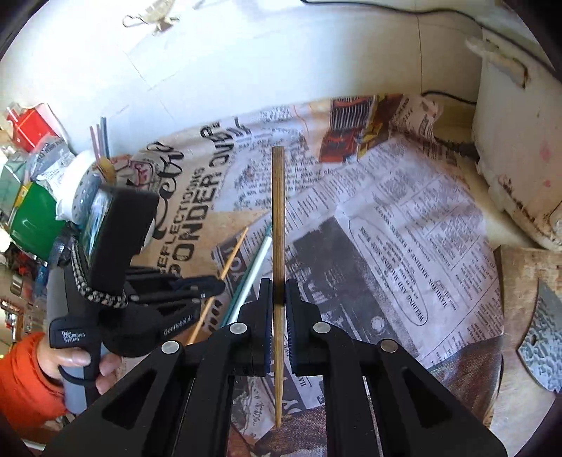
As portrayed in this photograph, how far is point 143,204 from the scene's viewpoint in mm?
107

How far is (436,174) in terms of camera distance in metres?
0.213

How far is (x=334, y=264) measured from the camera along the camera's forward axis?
0.676 ft

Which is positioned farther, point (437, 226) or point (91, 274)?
point (437, 226)

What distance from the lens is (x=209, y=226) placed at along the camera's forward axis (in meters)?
0.289

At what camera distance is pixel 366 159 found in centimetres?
25.9

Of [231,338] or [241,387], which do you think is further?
[241,387]

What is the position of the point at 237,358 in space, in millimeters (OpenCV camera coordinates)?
(-13, 45, 67)

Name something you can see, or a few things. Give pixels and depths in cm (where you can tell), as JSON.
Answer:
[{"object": "brown chopstick", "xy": [278, 211], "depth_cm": 9.9}, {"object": "yellow chopstick", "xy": [232, 256], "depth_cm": 25.1}, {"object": "white appliance", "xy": [520, 158]}, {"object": "white wall", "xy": [281, 70], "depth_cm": 25.3}, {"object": "orange sleeve", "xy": [25, 380]}]

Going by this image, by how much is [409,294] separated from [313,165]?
20.1cm

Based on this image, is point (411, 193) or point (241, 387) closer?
point (241, 387)

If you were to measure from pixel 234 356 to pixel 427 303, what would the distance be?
18.0 centimetres

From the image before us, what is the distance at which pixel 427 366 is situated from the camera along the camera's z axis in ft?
0.421

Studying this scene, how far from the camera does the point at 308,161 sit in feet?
0.950

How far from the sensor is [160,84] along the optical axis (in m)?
0.276

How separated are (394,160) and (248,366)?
282mm

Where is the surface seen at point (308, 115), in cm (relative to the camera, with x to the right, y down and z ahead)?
(5.1, -17.6, 29.2)

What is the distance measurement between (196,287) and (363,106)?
1.039 ft
